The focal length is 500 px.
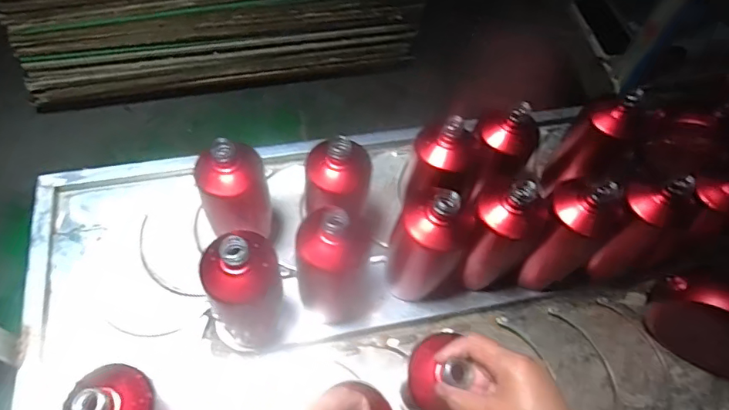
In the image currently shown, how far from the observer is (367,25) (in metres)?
1.565

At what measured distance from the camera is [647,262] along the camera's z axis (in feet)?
2.249

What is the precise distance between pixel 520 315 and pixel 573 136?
25.6cm

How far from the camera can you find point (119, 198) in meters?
0.729

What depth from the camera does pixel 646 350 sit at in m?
0.688

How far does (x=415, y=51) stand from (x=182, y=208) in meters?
1.173

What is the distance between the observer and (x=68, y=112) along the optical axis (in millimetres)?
1559

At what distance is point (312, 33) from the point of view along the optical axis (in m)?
1.552

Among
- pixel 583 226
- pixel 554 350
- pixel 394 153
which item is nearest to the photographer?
pixel 583 226

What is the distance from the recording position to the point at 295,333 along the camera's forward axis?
65.8 cm

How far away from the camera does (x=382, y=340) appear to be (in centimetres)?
66.4

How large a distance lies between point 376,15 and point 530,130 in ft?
3.419

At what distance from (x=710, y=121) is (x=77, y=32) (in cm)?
146.4

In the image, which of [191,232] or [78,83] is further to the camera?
[78,83]

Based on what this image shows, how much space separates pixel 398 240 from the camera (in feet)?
1.967

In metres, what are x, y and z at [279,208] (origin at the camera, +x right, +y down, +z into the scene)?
(-0.125, 0.004, 0.733)

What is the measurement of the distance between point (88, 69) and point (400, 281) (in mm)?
1279

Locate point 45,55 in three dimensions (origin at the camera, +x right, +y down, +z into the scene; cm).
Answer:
(-90.8, -42.5, 136.9)

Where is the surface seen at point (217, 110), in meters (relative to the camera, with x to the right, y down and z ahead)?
(-0.503, -0.325, 1.688)

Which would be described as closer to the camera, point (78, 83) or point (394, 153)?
point (394, 153)

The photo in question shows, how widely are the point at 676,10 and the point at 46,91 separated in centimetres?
158.8

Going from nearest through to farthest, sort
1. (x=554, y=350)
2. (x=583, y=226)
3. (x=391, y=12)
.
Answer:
(x=583, y=226) → (x=554, y=350) → (x=391, y=12)

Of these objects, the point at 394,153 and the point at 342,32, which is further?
the point at 342,32
